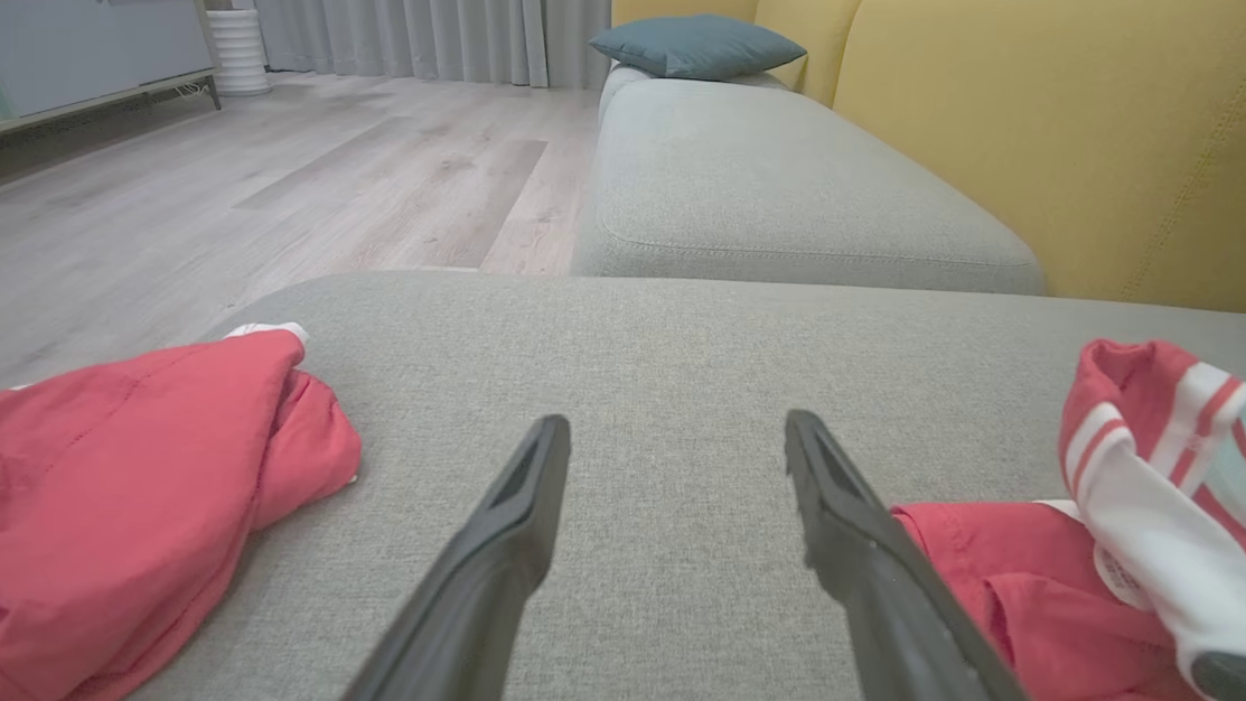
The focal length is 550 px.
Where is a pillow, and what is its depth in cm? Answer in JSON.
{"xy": [695, 44], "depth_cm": 150.2}
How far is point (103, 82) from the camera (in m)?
1.747
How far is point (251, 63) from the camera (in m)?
2.531
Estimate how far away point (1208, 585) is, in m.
0.133
